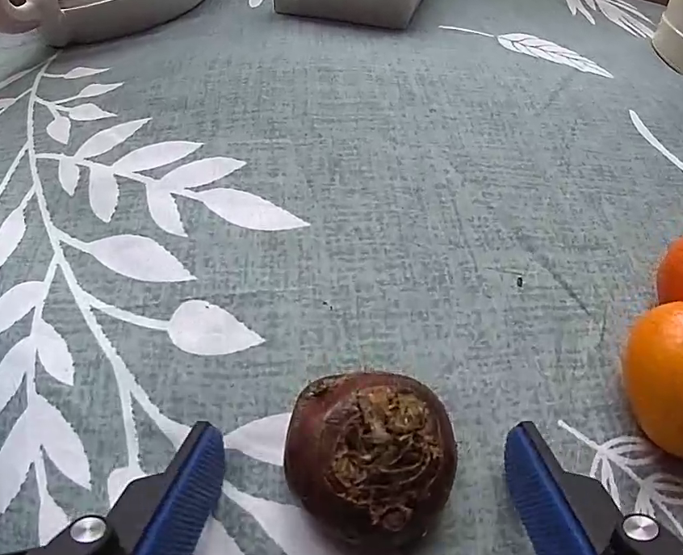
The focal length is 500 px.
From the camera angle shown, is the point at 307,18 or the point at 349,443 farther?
the point at 307,18

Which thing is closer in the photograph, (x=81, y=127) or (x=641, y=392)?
(x=641, y=392)

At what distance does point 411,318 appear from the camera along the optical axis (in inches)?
5.71

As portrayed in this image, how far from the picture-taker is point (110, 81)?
0.770 feet

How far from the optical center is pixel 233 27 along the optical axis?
0.915 feet

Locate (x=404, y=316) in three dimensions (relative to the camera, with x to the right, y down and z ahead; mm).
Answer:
(18, 11, 146)

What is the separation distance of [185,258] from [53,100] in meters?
0.15

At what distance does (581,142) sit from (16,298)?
242 mm

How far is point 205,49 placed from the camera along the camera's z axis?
25.5 cm

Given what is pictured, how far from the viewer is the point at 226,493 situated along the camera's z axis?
111 mm

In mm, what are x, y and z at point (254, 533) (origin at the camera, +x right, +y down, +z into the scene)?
(-21, 60, 105)

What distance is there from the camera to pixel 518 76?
0.24 metres

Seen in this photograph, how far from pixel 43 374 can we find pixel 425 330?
116mm

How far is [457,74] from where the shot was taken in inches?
9.27

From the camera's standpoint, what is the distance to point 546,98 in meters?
0.23

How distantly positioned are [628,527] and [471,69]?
0.23 meters

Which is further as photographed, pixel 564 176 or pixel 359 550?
pixel 564 176

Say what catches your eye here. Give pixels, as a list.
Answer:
- brown water chestnut [369, 462]
